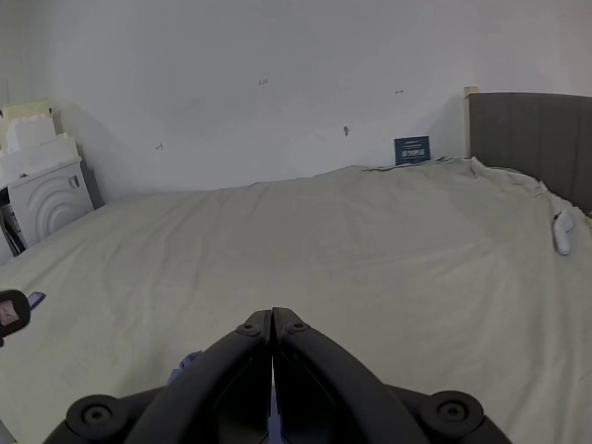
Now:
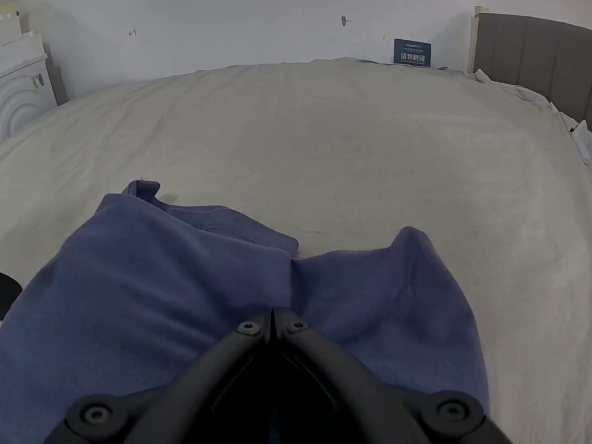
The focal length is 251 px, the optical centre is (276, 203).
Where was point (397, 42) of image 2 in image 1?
[397, 142]
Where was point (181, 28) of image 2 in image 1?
[202, 146]
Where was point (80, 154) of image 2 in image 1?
[133, 298]
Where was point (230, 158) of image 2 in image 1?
hidden
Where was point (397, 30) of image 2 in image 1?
[394, 131]
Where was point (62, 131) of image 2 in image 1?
[107, 257]
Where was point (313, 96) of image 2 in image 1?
[314, 246]
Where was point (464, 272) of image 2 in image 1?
hidden
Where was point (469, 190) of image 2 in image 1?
[415, 345]
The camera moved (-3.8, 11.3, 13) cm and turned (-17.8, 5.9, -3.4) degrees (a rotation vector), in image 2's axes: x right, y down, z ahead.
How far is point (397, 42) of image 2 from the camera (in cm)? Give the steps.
In image 1: (397, 142)
Lens distortion: too large to triangulate
Estimated depth ≈ 84.5 cm
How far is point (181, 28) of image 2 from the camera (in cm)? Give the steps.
In image 1: (202, 146)
Lens distortion: too large to triangulate
Estimated depth ≈ 90.1 cm
